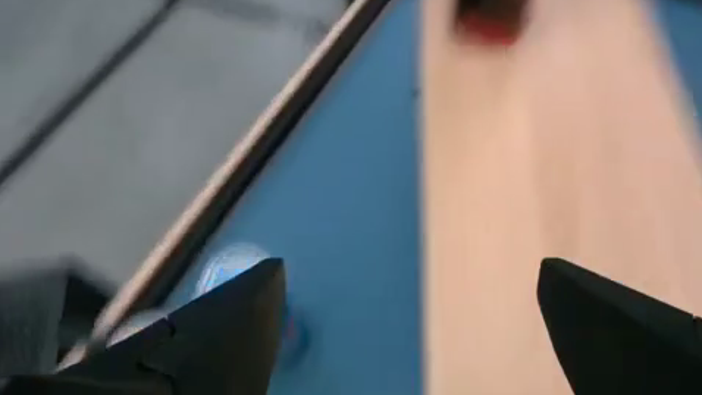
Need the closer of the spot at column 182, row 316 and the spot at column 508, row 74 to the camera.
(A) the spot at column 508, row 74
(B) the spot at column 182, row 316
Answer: B
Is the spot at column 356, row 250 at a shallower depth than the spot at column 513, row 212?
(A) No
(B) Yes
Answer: A
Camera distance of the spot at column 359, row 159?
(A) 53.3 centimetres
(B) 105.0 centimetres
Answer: A
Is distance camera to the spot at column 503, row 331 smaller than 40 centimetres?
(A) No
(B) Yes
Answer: B
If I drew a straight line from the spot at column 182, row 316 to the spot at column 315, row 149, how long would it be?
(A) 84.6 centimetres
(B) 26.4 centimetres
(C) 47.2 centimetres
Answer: C
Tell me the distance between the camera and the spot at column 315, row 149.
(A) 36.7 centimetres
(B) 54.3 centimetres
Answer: B
